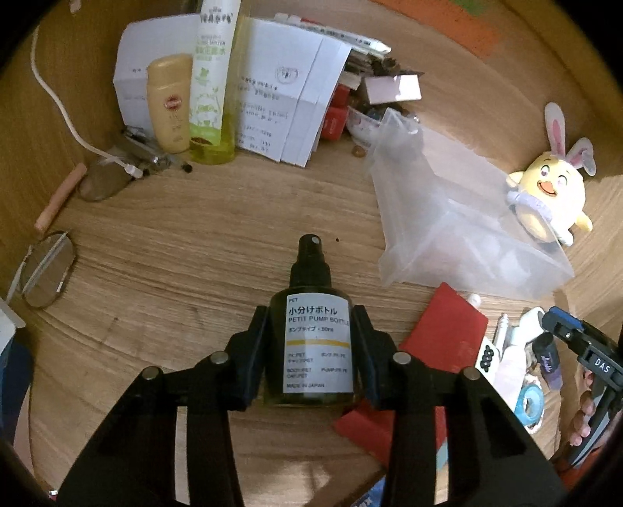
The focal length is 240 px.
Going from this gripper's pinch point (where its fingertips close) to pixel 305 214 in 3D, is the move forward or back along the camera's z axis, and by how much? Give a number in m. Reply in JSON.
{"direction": "forward", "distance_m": 0.063}

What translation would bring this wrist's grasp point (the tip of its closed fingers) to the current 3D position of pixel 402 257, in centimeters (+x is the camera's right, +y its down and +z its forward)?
(5.9, -3.2, 1.7)

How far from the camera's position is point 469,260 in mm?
145

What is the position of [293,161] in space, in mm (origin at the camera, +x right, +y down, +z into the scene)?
(-18, -90, 225)

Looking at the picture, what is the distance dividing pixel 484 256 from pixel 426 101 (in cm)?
28.9

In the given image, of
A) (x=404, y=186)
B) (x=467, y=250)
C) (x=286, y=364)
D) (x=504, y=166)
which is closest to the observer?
(x=286, y=364)

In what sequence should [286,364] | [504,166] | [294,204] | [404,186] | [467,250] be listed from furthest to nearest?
[504,166]
[294,204]
[404,186]
[467,250]
[286,364]

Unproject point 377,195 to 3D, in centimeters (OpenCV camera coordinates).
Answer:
(6.2, -5.4, 21.8)

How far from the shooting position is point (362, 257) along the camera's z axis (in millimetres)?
181

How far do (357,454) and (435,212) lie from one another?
14.0cm

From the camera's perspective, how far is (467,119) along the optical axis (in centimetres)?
29.8

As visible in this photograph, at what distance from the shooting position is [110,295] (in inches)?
4.36

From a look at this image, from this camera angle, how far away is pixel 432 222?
0.390ft

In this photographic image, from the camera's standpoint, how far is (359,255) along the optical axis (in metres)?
0.18

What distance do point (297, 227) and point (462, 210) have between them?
0.24 metres

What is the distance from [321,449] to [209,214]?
0.568ft

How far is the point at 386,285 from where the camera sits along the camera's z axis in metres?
0.17

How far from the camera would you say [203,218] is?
16.6 centimetres

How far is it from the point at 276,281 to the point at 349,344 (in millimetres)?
74

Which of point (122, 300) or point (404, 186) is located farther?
point (404, 186)

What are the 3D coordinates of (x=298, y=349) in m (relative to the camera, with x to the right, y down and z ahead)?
(-0.005, 0.036, 0.083)

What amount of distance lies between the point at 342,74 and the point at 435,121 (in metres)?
0.21

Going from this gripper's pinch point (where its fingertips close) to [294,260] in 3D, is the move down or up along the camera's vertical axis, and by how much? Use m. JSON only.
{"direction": "up", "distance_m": 0.029}

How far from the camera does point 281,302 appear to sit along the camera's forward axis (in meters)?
0.10

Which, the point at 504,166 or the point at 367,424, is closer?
the point at 367,424

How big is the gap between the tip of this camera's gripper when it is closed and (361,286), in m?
0.05
